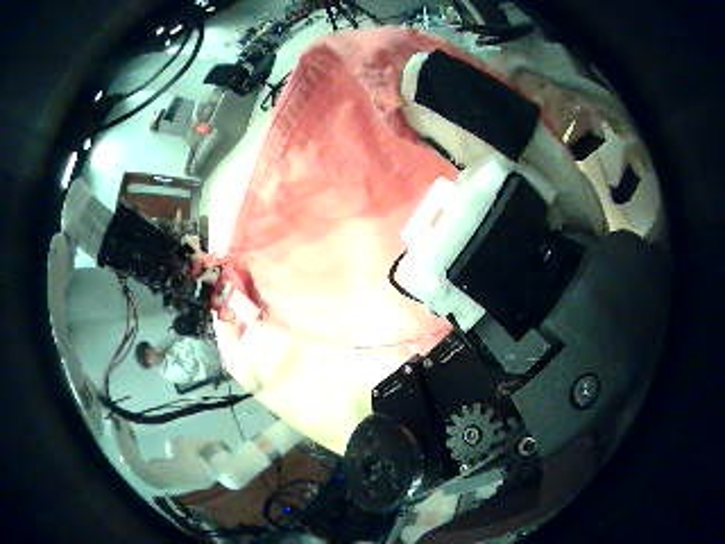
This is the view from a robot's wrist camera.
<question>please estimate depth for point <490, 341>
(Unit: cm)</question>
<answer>14.9 centimeters</answer>
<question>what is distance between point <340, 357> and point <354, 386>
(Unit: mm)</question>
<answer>56 millimeters</answer>
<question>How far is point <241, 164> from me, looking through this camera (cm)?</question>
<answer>39.5 centimeters</answer>
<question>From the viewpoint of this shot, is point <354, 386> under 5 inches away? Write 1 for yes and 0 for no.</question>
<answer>0</answer>
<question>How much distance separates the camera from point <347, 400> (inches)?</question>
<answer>9.9 inches</answer>
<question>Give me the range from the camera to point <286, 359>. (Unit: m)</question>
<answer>0.318 meters</answer>
